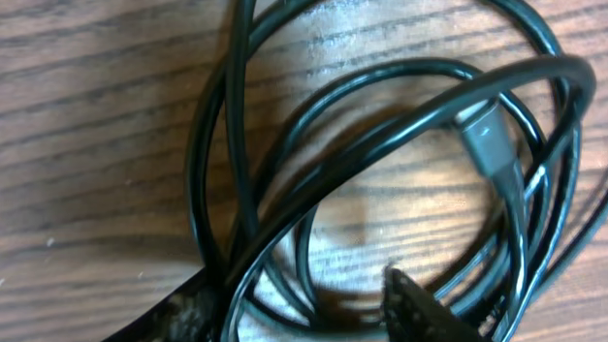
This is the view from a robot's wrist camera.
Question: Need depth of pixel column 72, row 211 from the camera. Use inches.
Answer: 3.5

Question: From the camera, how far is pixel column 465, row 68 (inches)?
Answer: 3.5

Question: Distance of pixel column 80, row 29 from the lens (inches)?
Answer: 3.0

